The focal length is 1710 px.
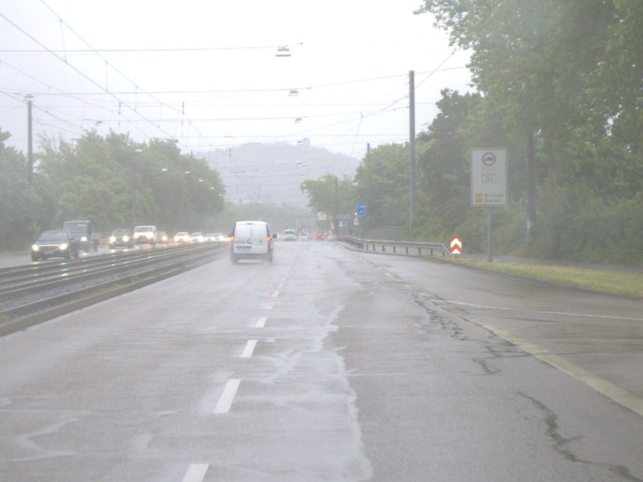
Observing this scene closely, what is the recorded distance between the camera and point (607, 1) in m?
54.0

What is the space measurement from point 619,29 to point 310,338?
33.7 m

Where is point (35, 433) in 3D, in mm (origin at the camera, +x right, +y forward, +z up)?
(-2020, 12148, -1356)

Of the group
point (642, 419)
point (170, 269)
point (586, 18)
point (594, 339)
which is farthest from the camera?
point (586, 18)

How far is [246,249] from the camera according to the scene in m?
70.1

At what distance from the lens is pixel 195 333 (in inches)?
921

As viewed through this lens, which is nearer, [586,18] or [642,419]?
[642,419]

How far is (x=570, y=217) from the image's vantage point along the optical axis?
77.3m

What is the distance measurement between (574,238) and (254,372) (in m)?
60.8

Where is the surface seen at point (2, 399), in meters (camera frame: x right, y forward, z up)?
(-2.71, 14.62, -1.34)

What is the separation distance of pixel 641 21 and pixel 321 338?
30.2 m

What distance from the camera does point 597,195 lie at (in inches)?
3036

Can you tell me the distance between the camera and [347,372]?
1760 cm

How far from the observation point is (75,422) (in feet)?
42.9

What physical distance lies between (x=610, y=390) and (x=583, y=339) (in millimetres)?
7023

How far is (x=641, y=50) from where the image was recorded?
5235 centimetres

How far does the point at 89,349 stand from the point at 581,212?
192ft

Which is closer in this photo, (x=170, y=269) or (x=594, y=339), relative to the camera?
(x=594, y=339)

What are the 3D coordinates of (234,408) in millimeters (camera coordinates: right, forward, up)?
(-717, 14077, -1365)

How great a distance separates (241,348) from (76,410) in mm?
6689

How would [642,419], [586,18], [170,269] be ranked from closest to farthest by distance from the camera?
[642,419], [170,269], [586,18]

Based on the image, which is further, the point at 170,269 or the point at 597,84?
the point at 597,84

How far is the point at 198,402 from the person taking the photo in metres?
14.5
